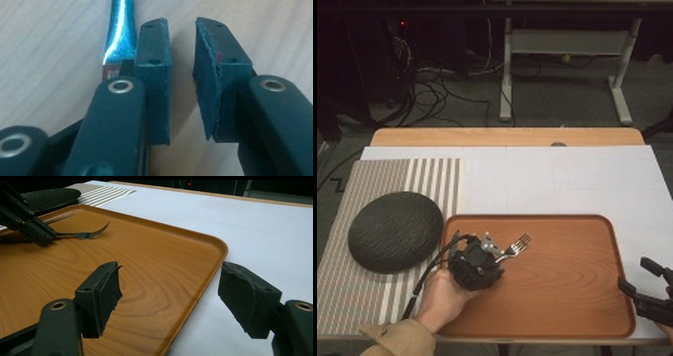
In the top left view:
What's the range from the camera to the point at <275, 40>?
5.2in

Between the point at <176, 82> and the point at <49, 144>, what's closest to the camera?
The point at <49, 144>

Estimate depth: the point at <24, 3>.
4.9in

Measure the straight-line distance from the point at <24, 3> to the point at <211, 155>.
4.2in

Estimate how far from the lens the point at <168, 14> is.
5.1in

